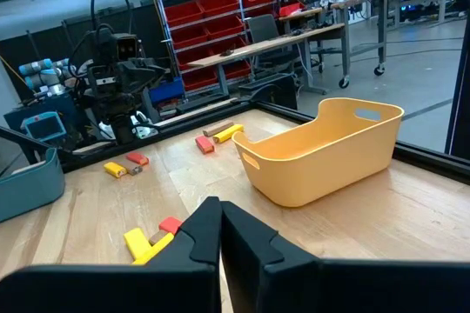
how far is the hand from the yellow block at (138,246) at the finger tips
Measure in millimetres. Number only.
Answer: 271
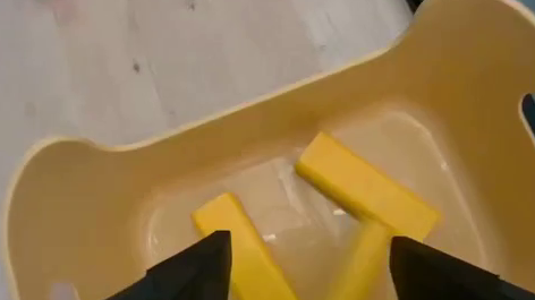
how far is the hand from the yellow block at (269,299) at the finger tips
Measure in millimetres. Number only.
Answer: 80
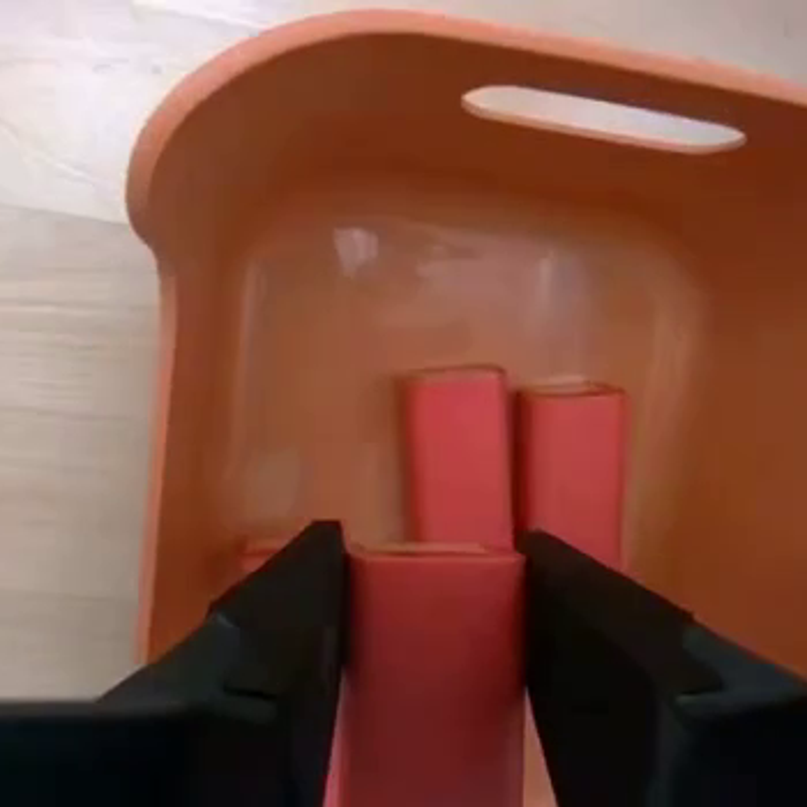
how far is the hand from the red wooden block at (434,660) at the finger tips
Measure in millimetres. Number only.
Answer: 21
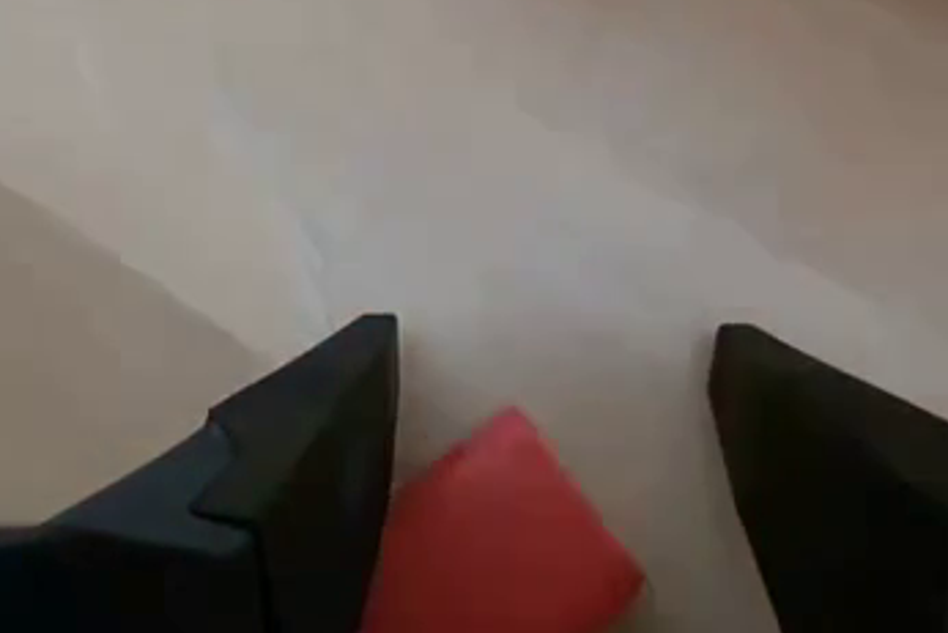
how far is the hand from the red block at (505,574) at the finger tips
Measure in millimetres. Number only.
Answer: 27
